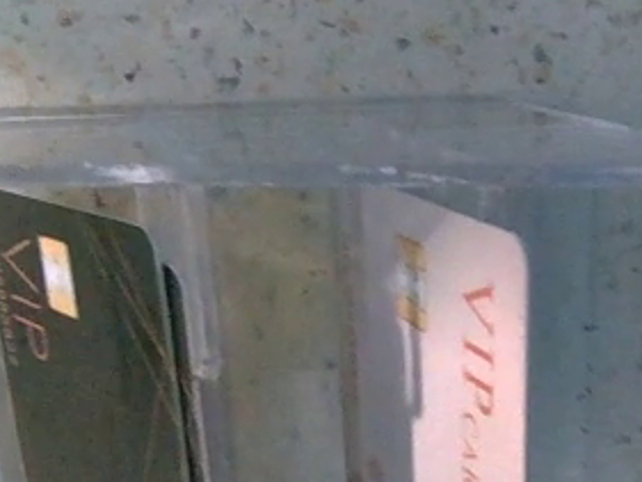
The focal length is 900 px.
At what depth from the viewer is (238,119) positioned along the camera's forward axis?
0.494ft

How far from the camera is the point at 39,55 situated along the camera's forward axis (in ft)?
0.50

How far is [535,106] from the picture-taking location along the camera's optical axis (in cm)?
14.8

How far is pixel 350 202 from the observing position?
14.9 centimetres

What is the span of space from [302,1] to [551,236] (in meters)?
0.06

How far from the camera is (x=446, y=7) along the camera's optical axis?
145mm

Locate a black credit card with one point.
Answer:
(92, 414)

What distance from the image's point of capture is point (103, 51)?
15.1cm

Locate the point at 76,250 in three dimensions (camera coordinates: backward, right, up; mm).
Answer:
(-125, -32, -1)

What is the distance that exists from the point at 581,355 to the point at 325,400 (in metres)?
0.05

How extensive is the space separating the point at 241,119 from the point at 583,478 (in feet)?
0.30

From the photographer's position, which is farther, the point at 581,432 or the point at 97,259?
the point at 581,432

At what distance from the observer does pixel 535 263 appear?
0.510ft

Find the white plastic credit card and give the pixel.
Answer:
(469, 391)

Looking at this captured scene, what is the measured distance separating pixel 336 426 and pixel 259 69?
6.3 cm

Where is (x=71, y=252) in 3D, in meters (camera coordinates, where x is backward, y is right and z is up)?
(-0.126, -0.033, -0.002)

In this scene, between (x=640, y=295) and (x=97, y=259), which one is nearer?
(x=97, y=259)

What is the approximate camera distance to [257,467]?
6.44 inches
